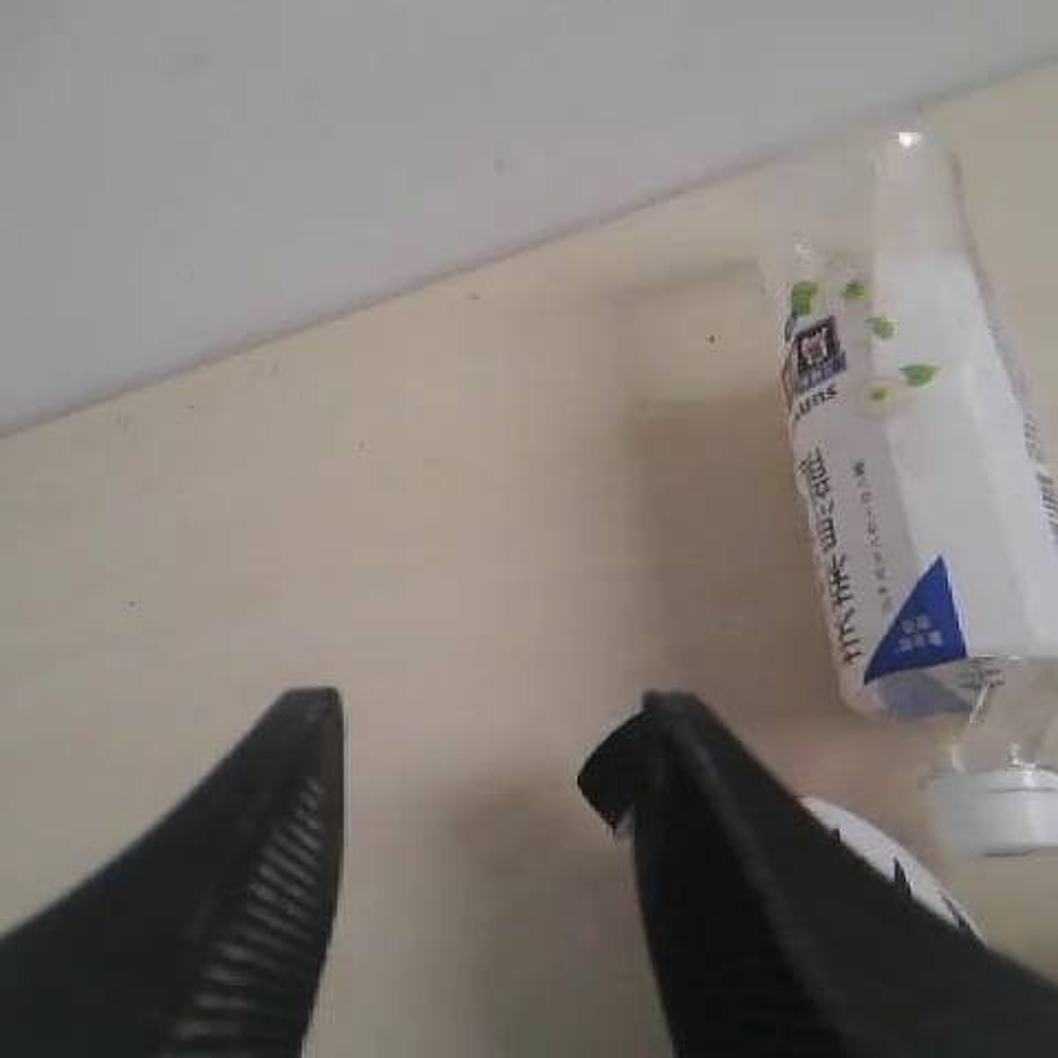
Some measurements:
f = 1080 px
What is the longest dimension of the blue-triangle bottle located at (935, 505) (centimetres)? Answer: 19.0
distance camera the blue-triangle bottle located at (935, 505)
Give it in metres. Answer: 0.272
